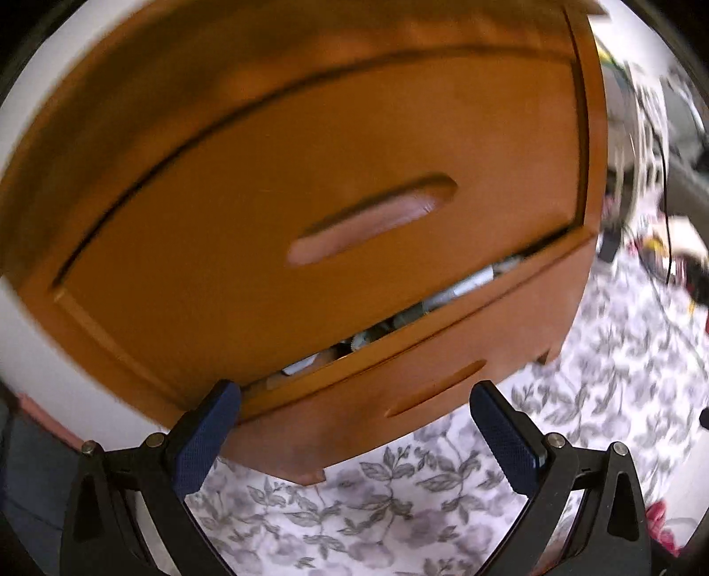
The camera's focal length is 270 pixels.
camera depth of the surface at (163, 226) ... 4.2 inches
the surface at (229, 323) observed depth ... 6.2 inches
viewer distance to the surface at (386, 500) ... 12.2 inches
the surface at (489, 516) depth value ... 9.5 inches
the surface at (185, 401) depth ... 7.4 inches
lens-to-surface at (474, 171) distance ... 5.3 inches
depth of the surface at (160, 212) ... 4.0 inches
